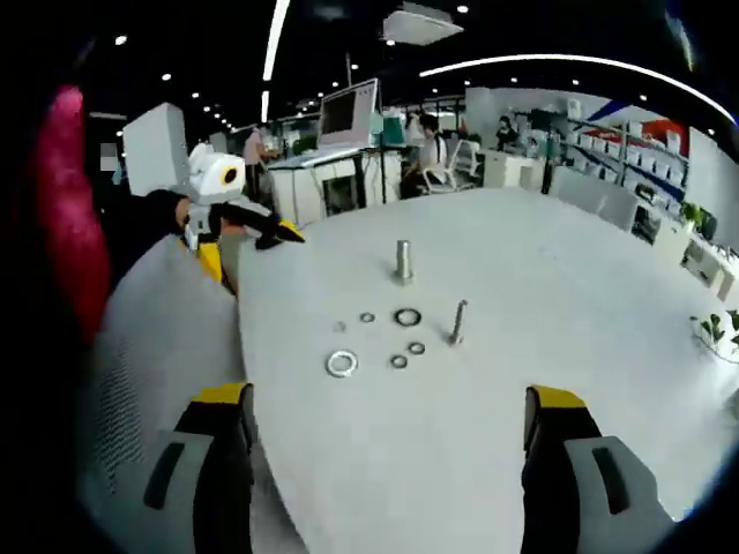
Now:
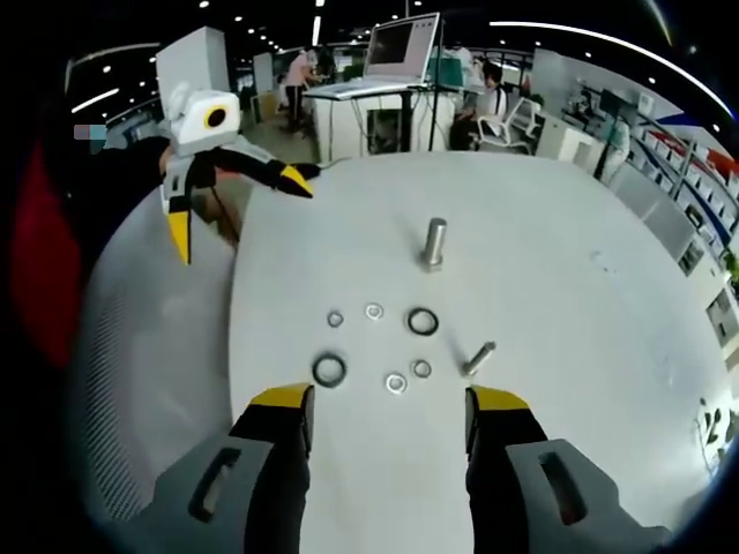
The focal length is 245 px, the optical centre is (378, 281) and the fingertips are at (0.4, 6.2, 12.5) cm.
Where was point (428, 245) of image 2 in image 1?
[399, 262]
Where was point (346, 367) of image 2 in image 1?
[354, 359]
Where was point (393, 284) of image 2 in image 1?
[377, 297]
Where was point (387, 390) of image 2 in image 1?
[391, 369]
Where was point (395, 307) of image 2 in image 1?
[383, 312]
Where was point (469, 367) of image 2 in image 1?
[454, 338]
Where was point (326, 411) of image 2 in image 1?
[343, 393]
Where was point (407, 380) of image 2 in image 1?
[407, 359]
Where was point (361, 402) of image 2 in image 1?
[372, 381]
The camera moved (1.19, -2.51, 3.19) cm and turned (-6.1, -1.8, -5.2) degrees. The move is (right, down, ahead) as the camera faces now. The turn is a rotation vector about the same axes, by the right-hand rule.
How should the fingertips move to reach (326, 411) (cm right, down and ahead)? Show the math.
Match in image 1: (343, 393)
Lens distortion: too large to triangulate
Depth ≈ 19.0 cm
Right of the camera ≈ -4.5 cm
Down from the camera ≈ 11.4 cm
Offset = (right, down, depth) - fingertips = (-4.5, 11.4, 19.0) - (0.4, 6.2, 12.5) = (-4.9, 5.2, 6.5) cm
Would the fingertips close on that exact spot? no
